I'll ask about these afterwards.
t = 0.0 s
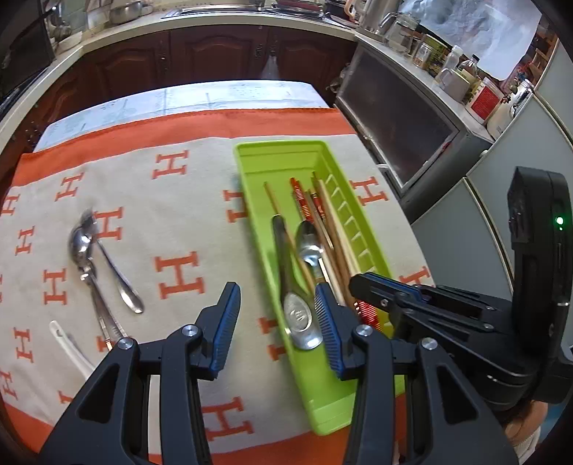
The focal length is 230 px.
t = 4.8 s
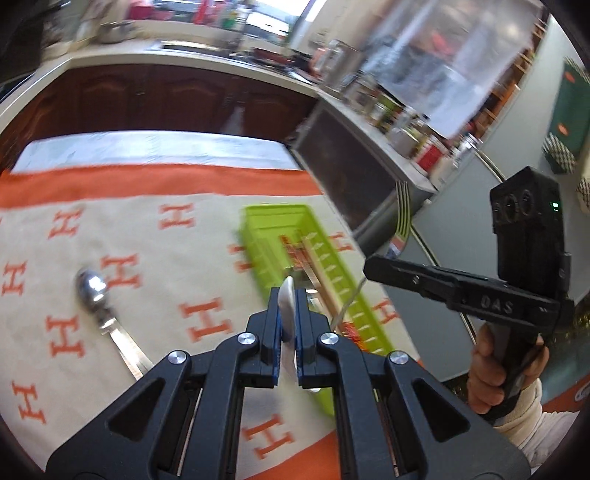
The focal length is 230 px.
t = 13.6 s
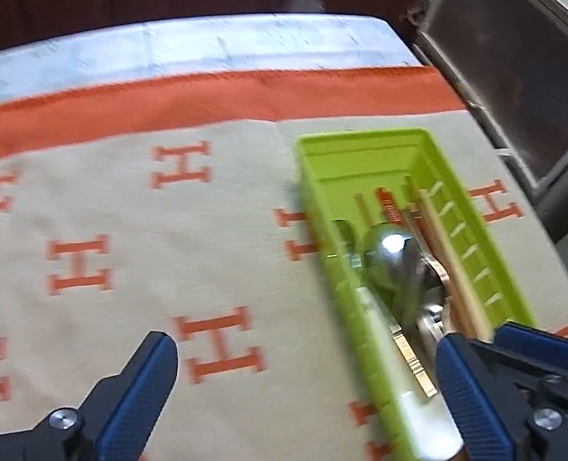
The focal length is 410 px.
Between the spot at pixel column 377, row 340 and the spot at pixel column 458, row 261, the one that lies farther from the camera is the spot at pixel column 458, row 261.
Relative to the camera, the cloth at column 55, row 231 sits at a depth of 10 inches.
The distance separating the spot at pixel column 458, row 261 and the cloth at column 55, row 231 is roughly 12 inches.
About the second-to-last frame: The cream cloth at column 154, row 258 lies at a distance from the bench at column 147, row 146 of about 10 inches.
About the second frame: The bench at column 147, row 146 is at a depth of 13 inches.
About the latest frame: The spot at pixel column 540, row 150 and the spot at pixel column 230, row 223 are 25 inches apart.
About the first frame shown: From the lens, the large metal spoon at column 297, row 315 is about 8 inches away.
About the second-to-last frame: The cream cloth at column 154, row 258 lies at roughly 9 inches from the camera.
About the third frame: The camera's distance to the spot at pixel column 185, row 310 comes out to 10 inches.
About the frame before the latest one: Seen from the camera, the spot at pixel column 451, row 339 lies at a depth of 19 inches.
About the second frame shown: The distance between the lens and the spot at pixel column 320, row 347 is 3 inches.
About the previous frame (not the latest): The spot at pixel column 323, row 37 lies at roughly 40 inches from the camera.
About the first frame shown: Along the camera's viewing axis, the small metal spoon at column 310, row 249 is 9 inches out.
